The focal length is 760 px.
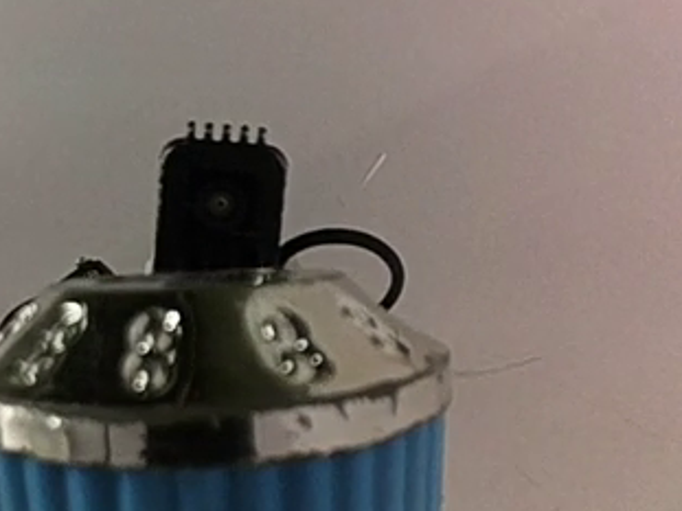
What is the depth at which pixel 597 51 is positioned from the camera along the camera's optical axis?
1.981 feet

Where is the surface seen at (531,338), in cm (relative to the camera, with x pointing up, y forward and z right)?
(-7.0, 62.2, 16.1)

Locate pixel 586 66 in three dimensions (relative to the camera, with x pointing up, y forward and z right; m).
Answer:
(0.154, 0.604, 0.210)

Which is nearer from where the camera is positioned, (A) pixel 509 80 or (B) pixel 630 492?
(A) pixel 509 80

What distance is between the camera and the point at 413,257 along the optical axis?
0.61 metres

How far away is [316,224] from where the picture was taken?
60.4 cm

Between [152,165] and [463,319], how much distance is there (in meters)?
0.28

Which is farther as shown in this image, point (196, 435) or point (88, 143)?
point (88, 143)

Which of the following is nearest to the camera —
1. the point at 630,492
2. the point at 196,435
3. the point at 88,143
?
the point at 196,435

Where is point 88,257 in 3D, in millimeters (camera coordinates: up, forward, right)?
(-3, 600, -208)

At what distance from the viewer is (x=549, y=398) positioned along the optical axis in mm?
628

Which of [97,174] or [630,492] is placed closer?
[97,174]

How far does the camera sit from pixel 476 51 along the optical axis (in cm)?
59.8

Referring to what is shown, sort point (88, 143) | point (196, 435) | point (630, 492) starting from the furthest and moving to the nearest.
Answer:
point (630, 492)
point (88, 143)
point (196, 435)

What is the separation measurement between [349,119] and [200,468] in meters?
0.56

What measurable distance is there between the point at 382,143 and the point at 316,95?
0.07 metres

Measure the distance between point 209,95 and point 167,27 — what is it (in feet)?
0.22

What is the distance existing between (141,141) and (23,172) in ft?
0.35

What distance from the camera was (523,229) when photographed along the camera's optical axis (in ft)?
2.01

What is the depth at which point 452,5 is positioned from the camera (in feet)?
1.95

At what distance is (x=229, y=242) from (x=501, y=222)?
0.43m

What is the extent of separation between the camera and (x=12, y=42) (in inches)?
22.64

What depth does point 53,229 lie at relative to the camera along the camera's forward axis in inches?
23.39
